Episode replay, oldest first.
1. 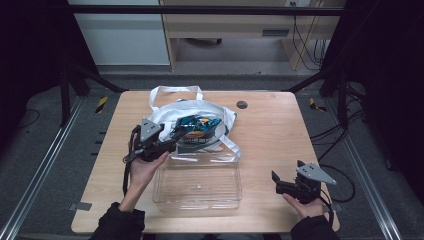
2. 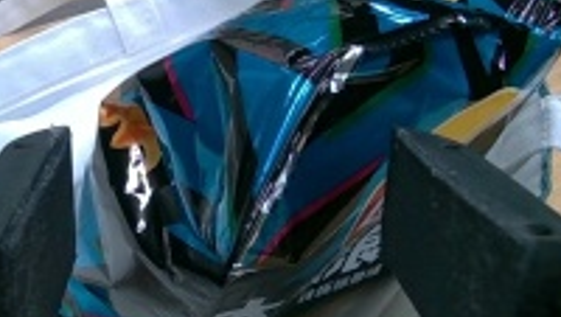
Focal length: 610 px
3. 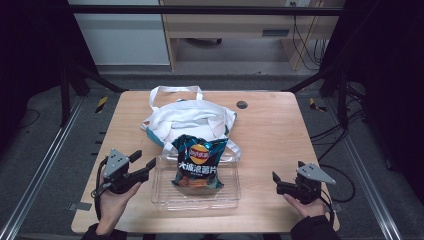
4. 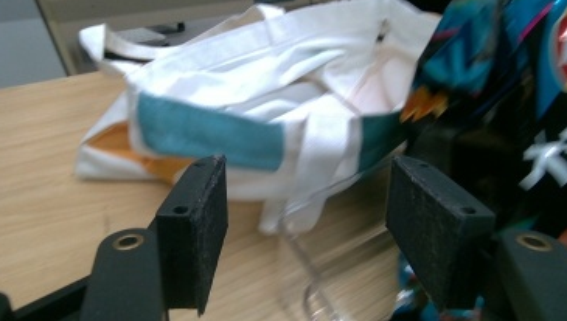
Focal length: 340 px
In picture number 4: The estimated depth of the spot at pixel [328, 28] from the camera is 14.9 inches.
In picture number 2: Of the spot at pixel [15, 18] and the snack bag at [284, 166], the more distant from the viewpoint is the spot at pixel [15, 18].
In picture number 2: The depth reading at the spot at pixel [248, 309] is 6.6 inches.
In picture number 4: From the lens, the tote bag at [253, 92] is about 14.3 inches away.
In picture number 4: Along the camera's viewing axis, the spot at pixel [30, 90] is 16.1 inches out.
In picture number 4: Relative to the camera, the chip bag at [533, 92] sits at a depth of 5.7 inches.
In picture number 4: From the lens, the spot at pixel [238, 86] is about 14.3 inches away.
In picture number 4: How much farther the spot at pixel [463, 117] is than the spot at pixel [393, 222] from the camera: 2.6 inches.
